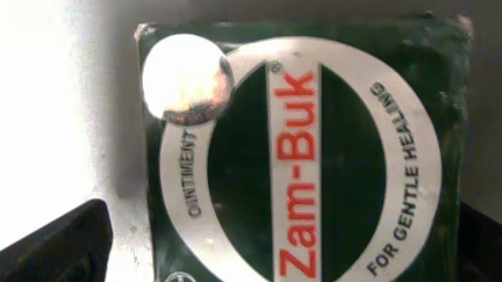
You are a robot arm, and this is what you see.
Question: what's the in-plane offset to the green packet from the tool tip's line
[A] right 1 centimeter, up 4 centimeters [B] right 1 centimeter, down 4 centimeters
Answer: A

